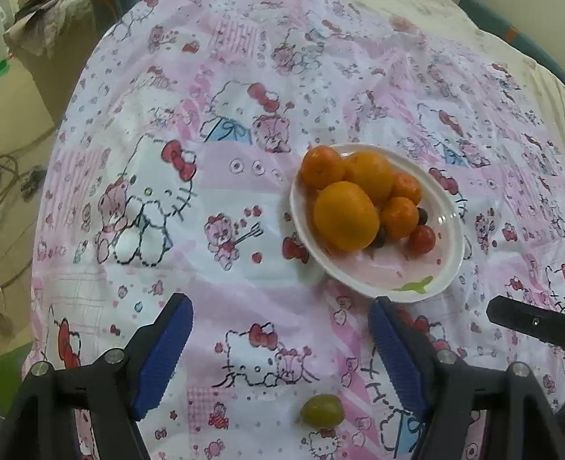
Which is further off, the surface at (373, 202) or the surface at (402, 123)? The surface at (402, 123) sits farther back.
Does the surface at (286, 109) or the surface at (113, 149) sit farther from the camera? The surface at (286, 109) is further away.
Give the depth of the surface at (232, 306) relative to the camera. Answer in centimeters. About 21.6 cm.
Is the surface at (150, 117) in front of the surface at (508, 162), as seen from the camera? Return a boolean. True
